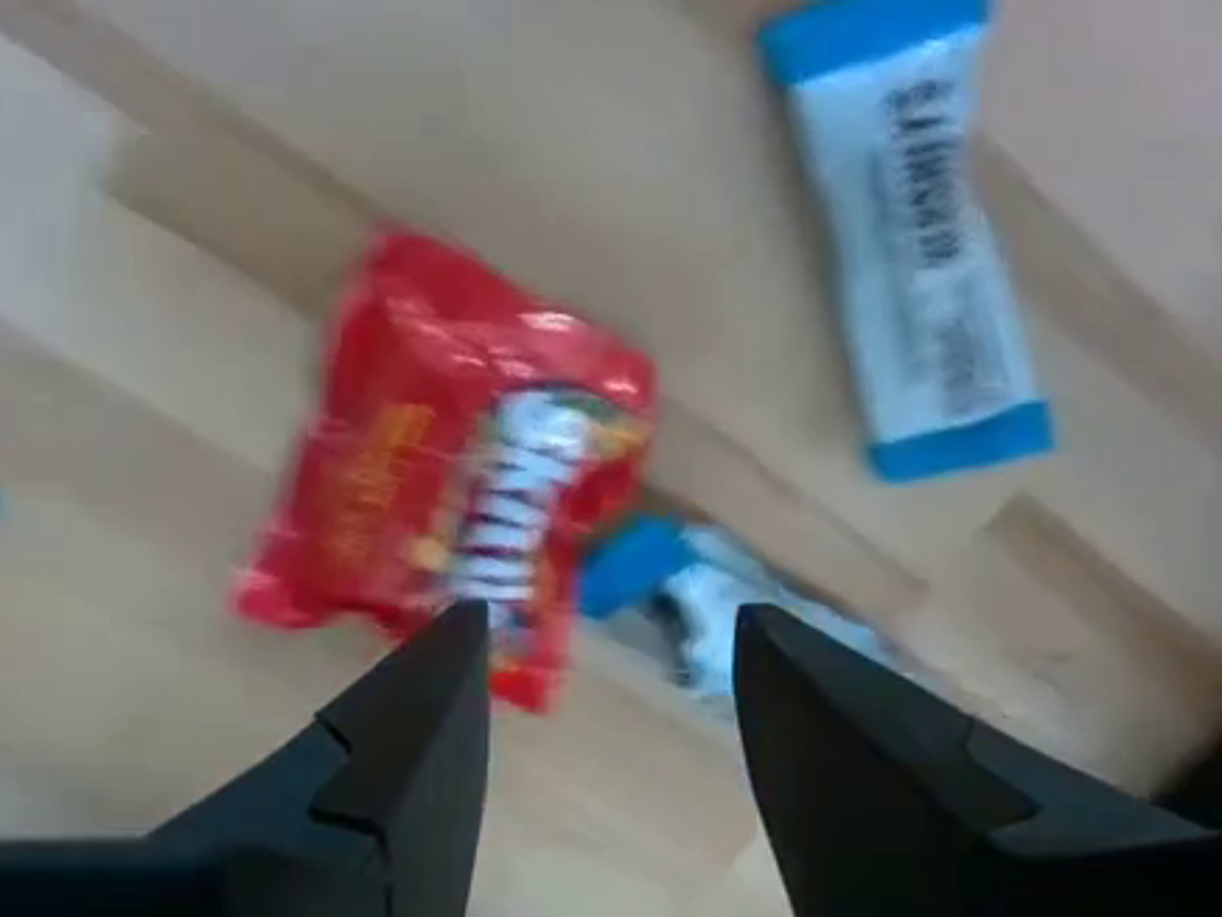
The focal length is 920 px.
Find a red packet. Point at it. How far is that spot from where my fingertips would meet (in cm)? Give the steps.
Where the fingertips would meet: at (639, 654), depth ≈ 10.9 cm
Red packet: at (483, 424), depth ≈ 16.3 cm
Ahead = object depth − fingertip depth = 16.3 − 10.9 = 5.4 cm
Right of the fingertips ≈ -2.3 cm
Down from the fingertips ≈ -3.2 cm
Total distance = √(ahead² + right² + down²) = √(5.4² + (-2.3)² + (-3.2)²) = 6.7 cm
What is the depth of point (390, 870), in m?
0.06
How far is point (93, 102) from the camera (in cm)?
15.1
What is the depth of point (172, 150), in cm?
15.5
